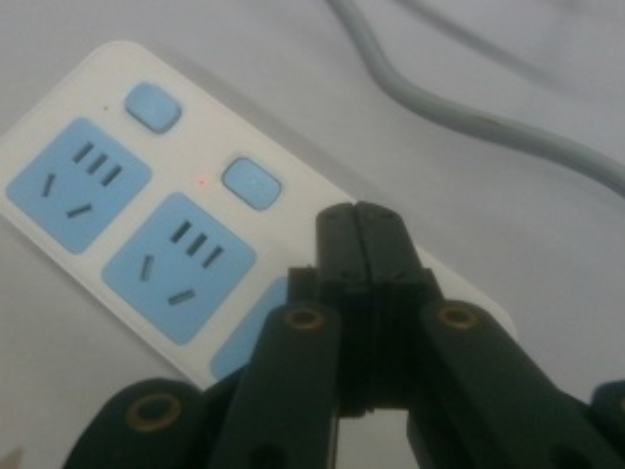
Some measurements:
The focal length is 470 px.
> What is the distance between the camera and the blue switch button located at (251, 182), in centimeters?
approximately 14.6 centimeters
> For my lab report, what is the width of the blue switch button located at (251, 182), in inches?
approximately 0.5 inches
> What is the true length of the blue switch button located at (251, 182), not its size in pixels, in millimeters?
approximately 18 millimeters
